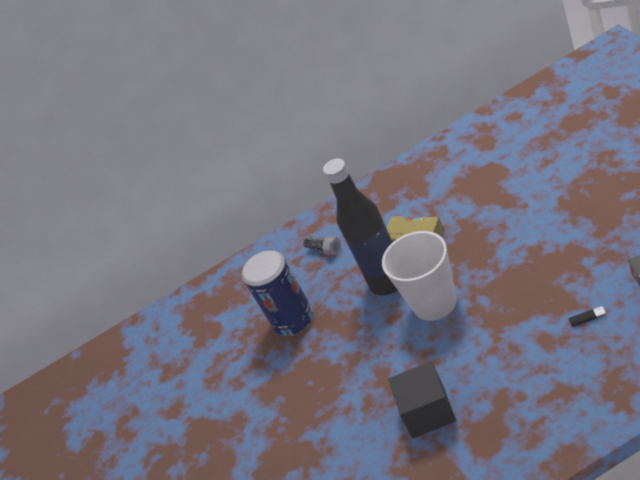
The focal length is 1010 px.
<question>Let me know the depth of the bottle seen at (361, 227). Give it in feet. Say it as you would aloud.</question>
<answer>five feet</answer>
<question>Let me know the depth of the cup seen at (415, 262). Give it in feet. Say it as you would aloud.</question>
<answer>five feet</answer>
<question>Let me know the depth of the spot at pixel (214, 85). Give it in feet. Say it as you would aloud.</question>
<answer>six feet</answer>
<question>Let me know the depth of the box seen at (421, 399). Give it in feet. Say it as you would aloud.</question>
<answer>four feet</answer>
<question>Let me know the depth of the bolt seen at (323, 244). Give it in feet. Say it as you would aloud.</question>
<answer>five feet</answer>
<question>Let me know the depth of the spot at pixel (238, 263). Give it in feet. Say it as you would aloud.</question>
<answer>five feet</answer>
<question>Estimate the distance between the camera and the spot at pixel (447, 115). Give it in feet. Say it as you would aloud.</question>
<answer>six feet</answer>
